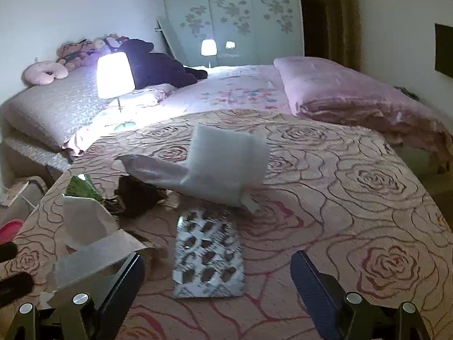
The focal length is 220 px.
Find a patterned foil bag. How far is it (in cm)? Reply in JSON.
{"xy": [209, 256], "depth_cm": 17.3}
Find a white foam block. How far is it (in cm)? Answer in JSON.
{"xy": [229, 155], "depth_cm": 18.0}
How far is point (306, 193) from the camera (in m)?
0.23
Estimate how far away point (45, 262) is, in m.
0.18
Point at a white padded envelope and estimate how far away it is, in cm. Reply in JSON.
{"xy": [156, 172], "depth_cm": 21.6}
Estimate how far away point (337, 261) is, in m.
0.16
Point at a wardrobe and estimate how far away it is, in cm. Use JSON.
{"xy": [229, 18], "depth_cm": 255.3}
